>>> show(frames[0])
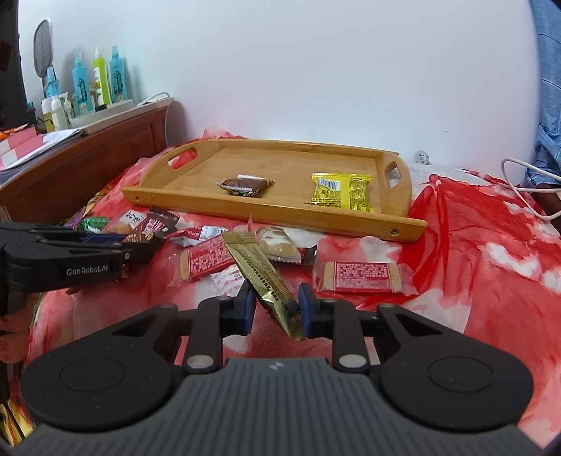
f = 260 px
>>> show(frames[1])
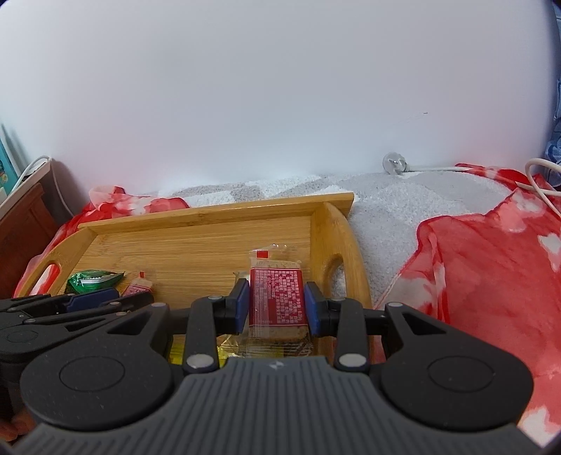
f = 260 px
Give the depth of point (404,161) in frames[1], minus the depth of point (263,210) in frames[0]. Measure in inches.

2.5

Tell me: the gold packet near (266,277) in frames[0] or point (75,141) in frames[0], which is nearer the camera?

gold packet near (266,277) in frames[0]

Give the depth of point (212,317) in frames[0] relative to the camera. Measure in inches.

3.2

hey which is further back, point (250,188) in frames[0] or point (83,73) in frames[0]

point (83,73) in frames[0]

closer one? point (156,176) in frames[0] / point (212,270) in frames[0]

point (212,270) in frames[0]

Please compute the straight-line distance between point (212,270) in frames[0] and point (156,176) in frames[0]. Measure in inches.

9.0

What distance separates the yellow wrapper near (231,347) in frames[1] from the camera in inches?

5.1

